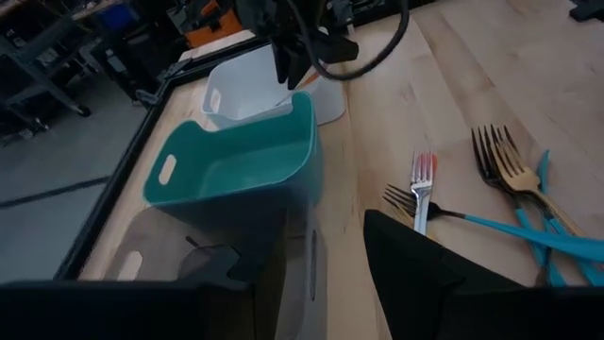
[request] Laying a cloth over one half of the frame, right or left, which half leaves the blue handle at (x=586, y=248) covered?
[reply] right
[request] Sliding a ruler held flat across the picture from its bottom edge upward, which of the blue handle at (x=586, y=248) or the gold fork at (x=519, y=176) does the ruler reach first?
[reply] the blue handle
[request] Shifting the gripper to the camera's right: is that moving closer to the gold fork at (x=519, y=176)?
[reply] yes
